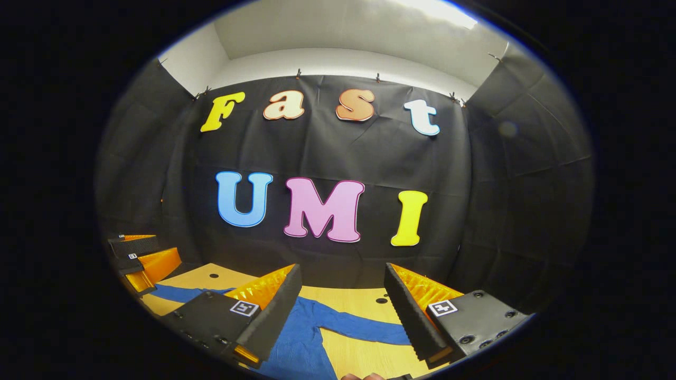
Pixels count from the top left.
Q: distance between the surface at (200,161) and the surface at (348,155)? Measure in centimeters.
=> 87.6 centimeters.
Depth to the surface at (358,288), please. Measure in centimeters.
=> 75.7 centimeters.
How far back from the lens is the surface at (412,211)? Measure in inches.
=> 29.7 inches.
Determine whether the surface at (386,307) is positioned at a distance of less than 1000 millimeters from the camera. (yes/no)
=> Yes.
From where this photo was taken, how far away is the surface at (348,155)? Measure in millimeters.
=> 767 millimeters.
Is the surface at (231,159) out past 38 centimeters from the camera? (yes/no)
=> Yes.
